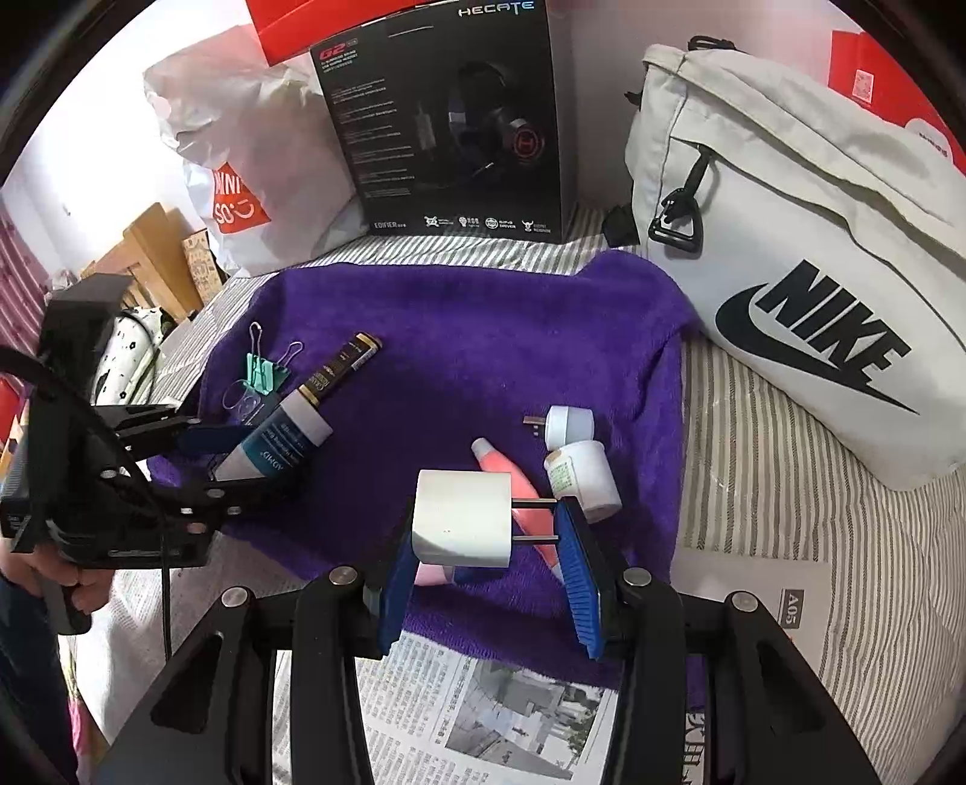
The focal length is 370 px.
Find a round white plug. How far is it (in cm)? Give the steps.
Position in the image: (568, 426)
Edges: (544, 428), (594, 428)
Span in pixels = 594 − 544 = 50 px
Actual span ≈ 2.5 cm
Depth = focal length × actual span / span in pixels = 370 × 2.5 / 50 = 18.5 cm
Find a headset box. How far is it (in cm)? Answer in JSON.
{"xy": [447, 121], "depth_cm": 23.4}
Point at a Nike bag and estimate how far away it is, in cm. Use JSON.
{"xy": [785, 272], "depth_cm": 14.1}
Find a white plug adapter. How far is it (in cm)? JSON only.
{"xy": [462, 520], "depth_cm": 10.1}
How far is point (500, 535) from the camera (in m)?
0.10
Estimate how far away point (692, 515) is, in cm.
16.5
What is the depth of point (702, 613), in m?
0.07
